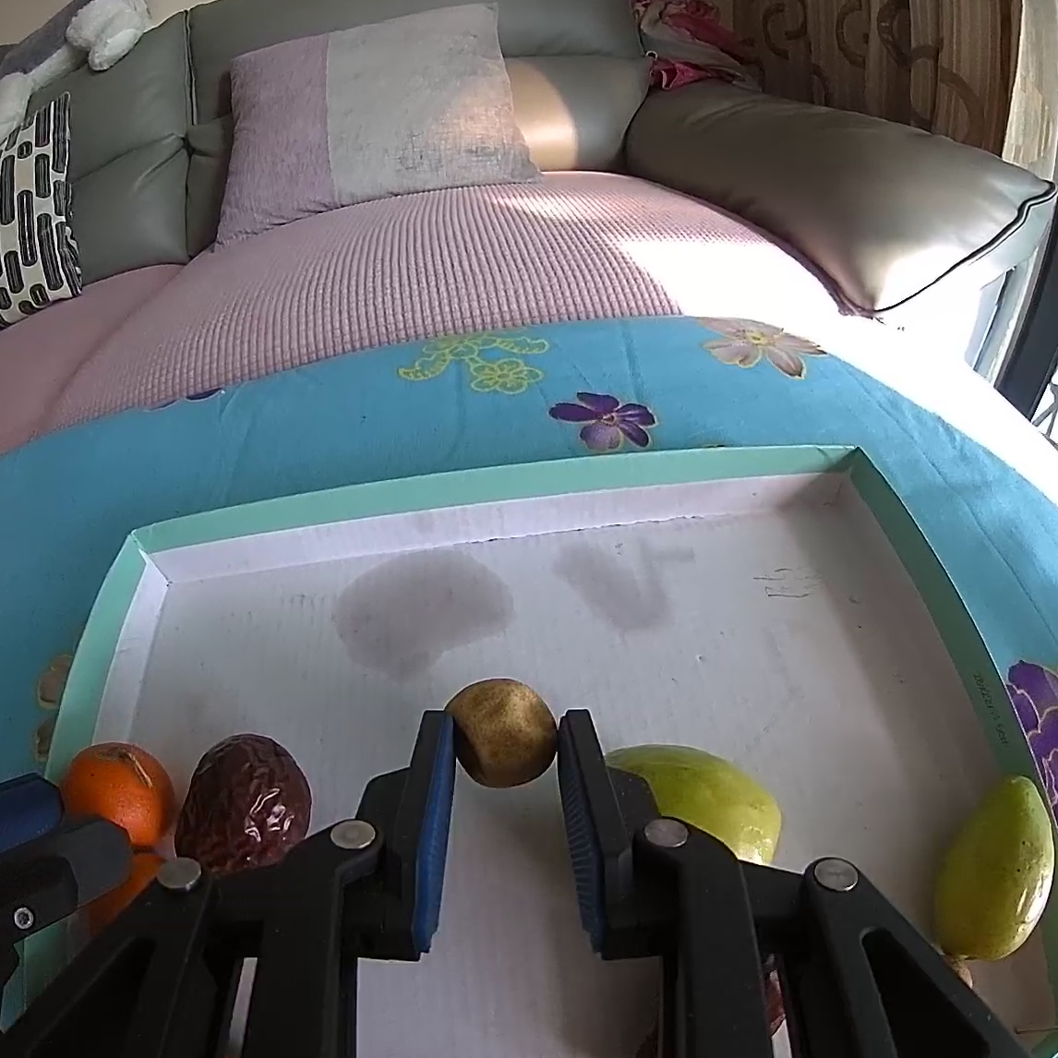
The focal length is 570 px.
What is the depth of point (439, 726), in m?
0.113
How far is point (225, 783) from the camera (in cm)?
12.4
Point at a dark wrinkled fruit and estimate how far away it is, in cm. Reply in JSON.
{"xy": [248, 803], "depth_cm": 12.2}
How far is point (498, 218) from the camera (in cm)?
42.8
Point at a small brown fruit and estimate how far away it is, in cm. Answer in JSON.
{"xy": [510, 732], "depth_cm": 11.5}
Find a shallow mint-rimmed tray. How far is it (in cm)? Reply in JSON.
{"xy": [761, 607], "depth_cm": 17.9}
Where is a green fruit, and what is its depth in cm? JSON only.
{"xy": [704, 791], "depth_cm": 10.9}
